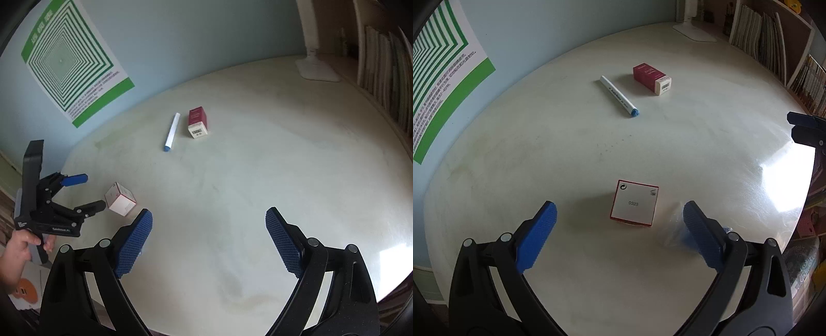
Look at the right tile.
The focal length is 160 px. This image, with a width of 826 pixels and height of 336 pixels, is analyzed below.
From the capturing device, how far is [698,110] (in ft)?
0.755

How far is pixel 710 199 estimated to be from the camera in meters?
0.173

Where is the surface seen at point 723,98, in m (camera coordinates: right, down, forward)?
(0.194, -0.120, 0.238)

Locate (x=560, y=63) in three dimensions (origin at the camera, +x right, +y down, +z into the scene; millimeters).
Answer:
(-162, -267, 350)

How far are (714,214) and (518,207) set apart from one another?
265mm

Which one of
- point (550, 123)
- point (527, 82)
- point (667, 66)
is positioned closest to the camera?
point (550, 123)

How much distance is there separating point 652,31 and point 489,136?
560 mm

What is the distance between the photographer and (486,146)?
263 millimetres

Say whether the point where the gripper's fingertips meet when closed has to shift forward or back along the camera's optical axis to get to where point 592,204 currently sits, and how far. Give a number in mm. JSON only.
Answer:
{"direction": "forward", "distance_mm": 58}

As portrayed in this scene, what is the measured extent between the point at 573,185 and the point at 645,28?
0.553 meters

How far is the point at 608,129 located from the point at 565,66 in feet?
0.809

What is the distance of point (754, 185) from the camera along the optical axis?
6.65 inches

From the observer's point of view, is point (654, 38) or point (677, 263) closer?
point (677, 263)

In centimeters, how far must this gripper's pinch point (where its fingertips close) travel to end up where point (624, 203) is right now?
1.6

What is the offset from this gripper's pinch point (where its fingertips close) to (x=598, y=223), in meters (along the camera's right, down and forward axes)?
(-0.025, 0.037, 0.047)

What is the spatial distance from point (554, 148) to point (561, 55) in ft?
1.077

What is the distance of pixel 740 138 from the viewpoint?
202 mm

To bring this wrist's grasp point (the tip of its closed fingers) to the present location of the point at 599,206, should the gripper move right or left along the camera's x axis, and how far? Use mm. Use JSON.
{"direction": "left", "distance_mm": 24}

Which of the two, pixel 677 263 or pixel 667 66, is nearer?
pixel 677 263

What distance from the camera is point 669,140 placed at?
8.38 inches

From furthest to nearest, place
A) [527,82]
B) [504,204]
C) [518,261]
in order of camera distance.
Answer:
[527,82] > [504,204] > [518,261]

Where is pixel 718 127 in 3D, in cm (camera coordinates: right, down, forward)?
(15.4, -5.5, 21.4)

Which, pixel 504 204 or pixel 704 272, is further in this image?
pixel 504 204

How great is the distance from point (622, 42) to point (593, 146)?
340 millimetres

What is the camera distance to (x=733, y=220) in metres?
0.157

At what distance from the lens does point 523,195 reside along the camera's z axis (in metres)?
0.203

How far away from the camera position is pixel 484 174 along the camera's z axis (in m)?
0.230
